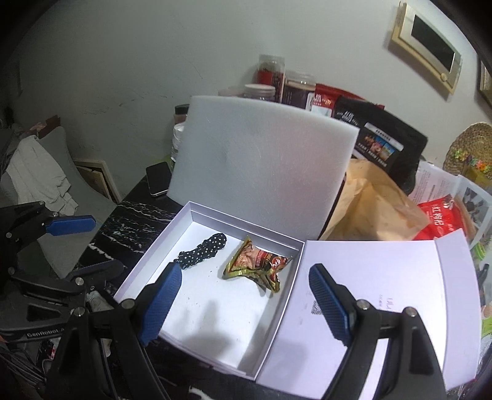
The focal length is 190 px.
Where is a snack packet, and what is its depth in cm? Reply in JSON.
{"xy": [260, 266], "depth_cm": 26.8}
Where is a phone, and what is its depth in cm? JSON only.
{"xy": [159, 172], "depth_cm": 46.6}
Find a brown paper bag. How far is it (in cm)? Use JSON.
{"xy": [373, 209], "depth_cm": 22.6}
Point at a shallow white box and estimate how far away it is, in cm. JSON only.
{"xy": [275, 341], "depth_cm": 17.8}
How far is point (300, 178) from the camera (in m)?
0.25
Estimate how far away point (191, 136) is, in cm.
34.7
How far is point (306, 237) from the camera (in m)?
0.28
